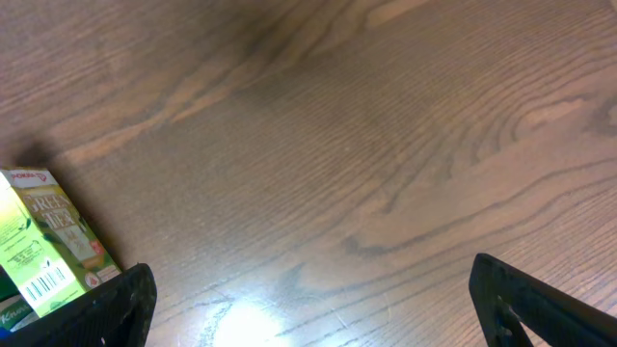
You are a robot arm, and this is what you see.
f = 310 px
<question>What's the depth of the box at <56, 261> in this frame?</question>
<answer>0.235 m.</answer>
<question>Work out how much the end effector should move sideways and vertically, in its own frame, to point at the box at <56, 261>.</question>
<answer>0.190 m to the left / 0.089 m down.</answer>
